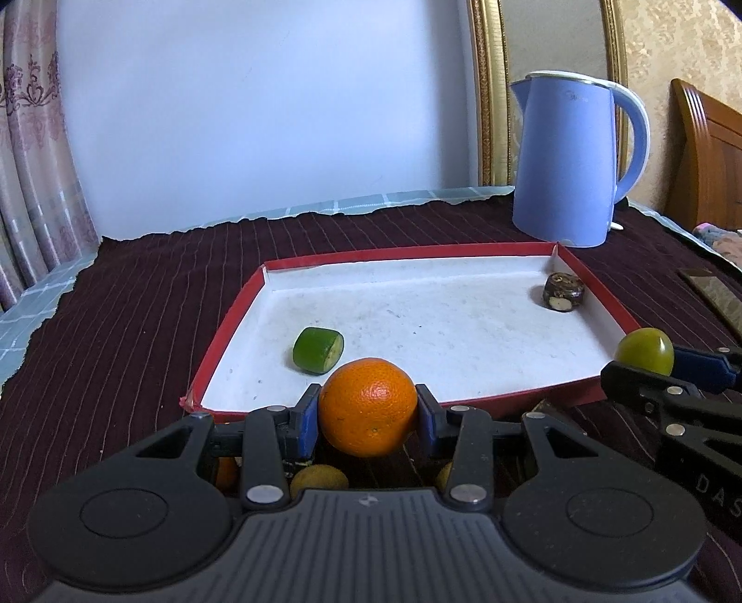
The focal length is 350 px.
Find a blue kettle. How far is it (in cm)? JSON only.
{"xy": [568, 189], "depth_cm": 37.7}
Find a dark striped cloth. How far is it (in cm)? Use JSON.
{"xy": [104, 375], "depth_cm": 26.6}
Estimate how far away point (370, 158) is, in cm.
82.3
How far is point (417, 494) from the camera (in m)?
0.061
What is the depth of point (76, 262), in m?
0.595
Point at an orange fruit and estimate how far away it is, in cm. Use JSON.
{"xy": [367, 407], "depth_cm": 12.1}
